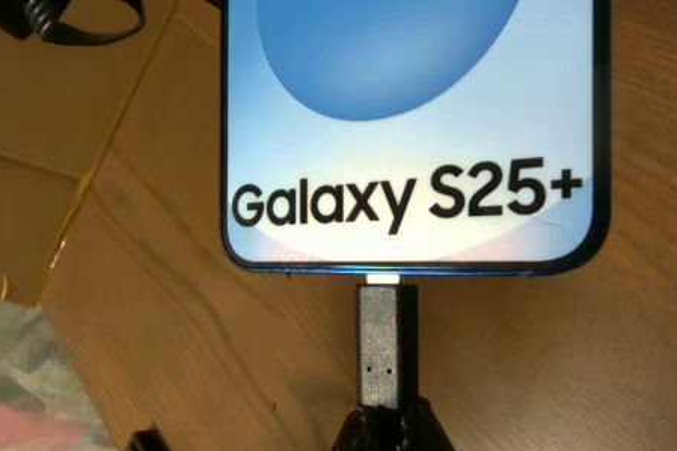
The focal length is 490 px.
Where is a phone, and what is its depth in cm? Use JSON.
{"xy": [418, 138], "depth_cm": 8.5}
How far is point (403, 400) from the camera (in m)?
0.088
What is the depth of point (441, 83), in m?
0.083
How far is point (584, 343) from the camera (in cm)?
30.1
